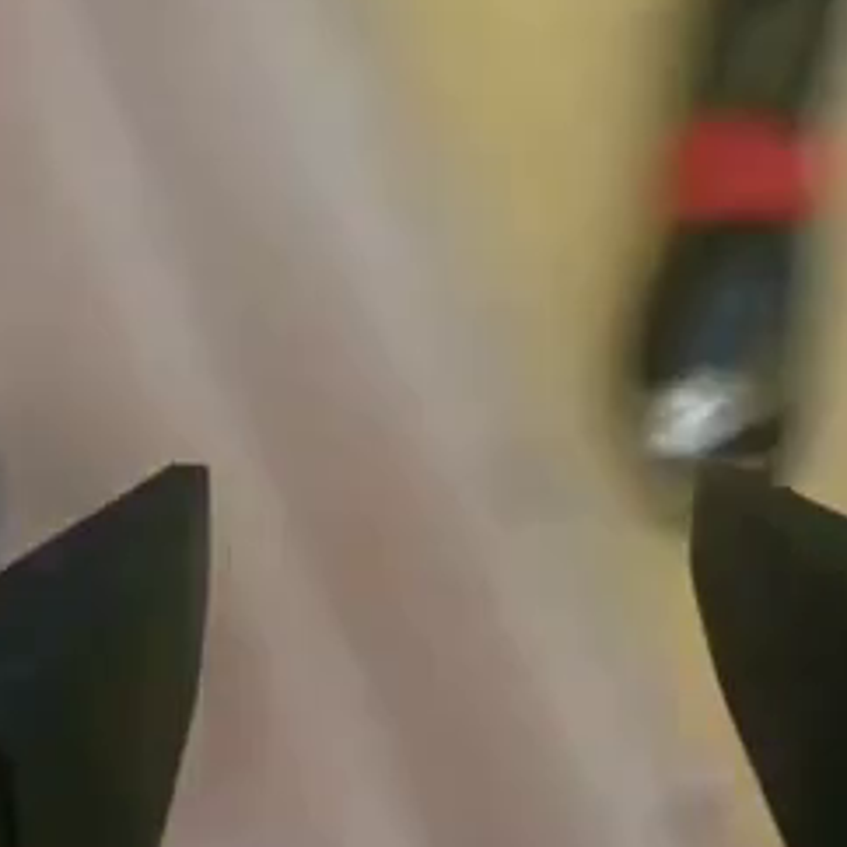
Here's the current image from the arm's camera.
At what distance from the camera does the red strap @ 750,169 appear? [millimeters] Around 211 millimeters
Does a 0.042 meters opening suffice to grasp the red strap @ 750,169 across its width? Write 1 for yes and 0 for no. 1
